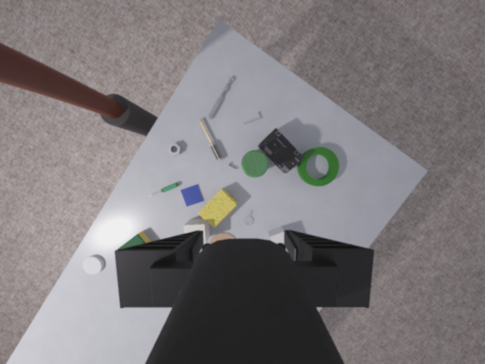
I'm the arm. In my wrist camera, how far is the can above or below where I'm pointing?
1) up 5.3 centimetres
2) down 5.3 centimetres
1

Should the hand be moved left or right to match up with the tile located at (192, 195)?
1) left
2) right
1

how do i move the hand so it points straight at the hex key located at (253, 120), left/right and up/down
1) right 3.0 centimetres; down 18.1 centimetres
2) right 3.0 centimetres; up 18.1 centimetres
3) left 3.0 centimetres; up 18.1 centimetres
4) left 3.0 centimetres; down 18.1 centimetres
2

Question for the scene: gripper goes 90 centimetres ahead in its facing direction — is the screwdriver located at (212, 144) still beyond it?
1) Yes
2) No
2

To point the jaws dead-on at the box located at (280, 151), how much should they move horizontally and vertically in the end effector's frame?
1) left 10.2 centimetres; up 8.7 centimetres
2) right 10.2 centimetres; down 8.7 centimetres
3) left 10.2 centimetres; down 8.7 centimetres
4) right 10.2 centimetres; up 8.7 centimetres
4

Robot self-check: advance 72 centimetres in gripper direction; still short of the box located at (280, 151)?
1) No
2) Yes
1

